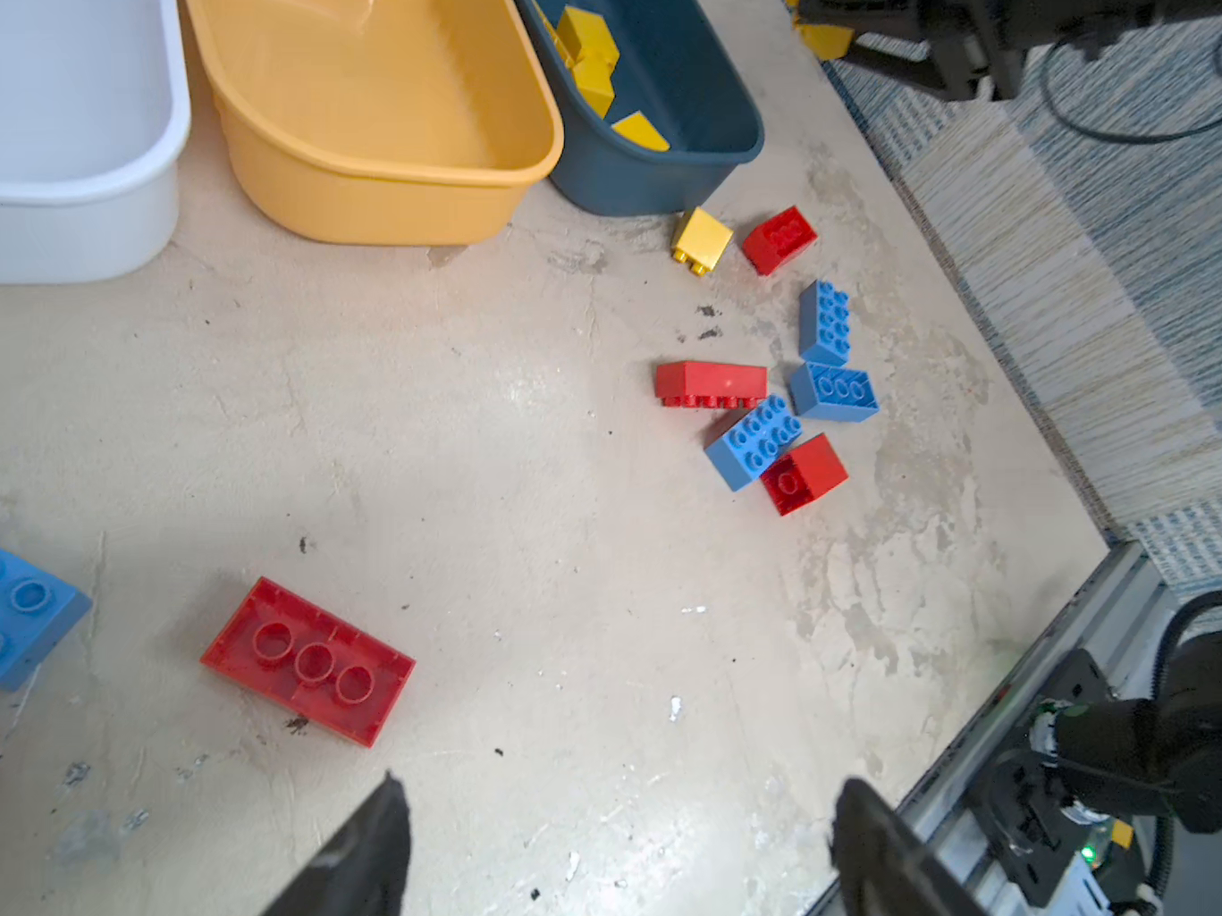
Depth from the camera, the blue brick at (764,430) as reference: is the red lego at (288,650) closer or farther?
Closer
For the yellow brick at (704,237) to reach the red lego at (288,650), which vertical direction in the image does it need to move?
Down
Moving the blue brick at (764,430) toward the red lego at (288,650): is that a move to the left or to the right in this view?
Left
To reach the blue brick at (764,430), which vertical direction in the picture must the red lego at (288,650) travel?
Up
hey, quick one: if someone slid the yellow brick at (704,237) over to the red lego at (288,650), would it be getting closer to the camera or farther from it?
Closer
